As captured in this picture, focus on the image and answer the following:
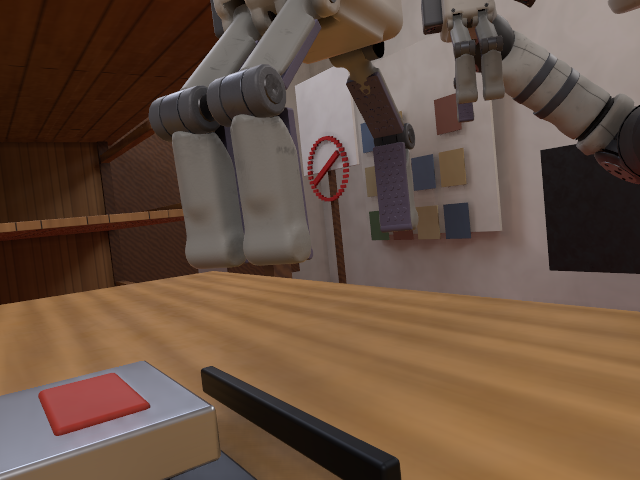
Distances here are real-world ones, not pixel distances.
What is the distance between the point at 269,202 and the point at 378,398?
166mm

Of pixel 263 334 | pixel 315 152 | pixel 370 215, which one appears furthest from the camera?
pixel 370 215

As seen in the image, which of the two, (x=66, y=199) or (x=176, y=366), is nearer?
(x=176, y=366)

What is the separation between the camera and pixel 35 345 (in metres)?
0.51

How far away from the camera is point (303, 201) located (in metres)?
0.15

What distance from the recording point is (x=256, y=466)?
0.21 m

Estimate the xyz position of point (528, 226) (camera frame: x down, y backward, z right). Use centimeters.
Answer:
(-10.6, -389.5, 163.7)

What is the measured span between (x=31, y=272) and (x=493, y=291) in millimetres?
3653

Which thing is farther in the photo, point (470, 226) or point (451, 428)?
point (470, 226)

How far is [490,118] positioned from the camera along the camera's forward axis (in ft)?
12.71

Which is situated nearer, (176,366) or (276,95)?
(276,95)

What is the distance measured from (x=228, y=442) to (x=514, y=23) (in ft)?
13.95

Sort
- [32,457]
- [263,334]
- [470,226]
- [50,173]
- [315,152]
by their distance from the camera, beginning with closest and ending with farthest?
[32,457] → [263,334] → [50,173] → [470,226] → [315,152]

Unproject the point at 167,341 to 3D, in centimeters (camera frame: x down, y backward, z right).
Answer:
(9.5, -46.5, -14.3)

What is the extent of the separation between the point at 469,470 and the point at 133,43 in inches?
82.89

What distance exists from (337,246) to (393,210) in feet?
13.63

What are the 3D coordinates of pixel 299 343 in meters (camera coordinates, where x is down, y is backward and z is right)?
(0.085, -0.408, -0.017)

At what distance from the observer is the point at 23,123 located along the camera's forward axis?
305.8 centimetres

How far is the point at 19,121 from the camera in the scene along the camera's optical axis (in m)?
3.00

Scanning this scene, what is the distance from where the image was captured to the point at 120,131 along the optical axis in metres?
3.60

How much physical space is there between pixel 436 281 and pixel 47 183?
11.217 ft

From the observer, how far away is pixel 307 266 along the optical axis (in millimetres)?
5984

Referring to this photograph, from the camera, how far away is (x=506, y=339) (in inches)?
14.18
